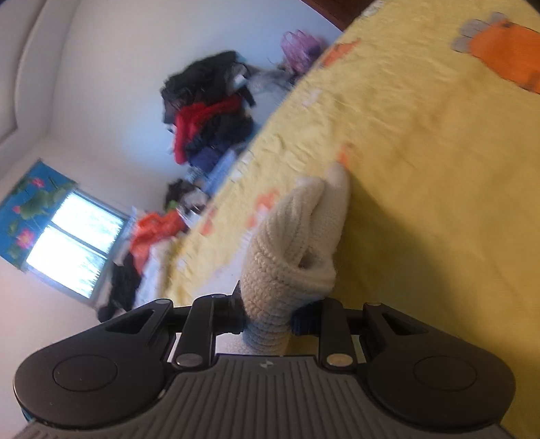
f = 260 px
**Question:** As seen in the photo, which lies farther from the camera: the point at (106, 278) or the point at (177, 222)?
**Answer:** the point at (106, 278)

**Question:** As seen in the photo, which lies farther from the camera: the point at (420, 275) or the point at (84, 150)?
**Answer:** the point at (84, 150)

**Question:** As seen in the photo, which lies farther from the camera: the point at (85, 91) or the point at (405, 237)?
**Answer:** the point at (85, 91)

